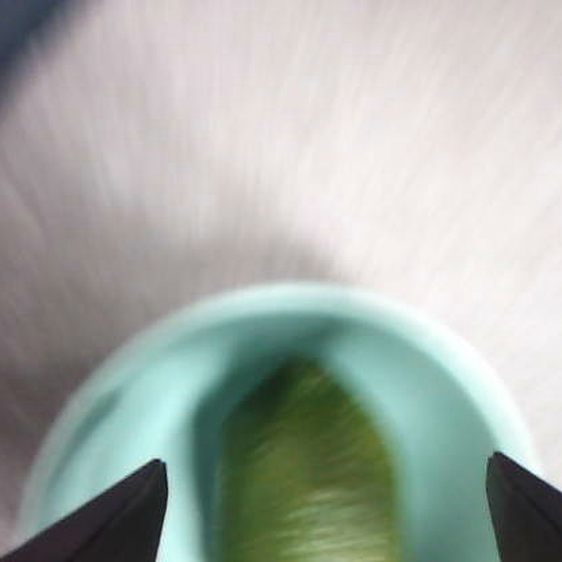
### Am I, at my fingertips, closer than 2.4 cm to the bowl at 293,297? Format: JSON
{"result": false}

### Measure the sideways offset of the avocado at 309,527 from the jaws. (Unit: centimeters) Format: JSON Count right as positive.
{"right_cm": -0.6}

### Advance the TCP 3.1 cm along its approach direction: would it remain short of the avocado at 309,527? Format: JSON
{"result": false}

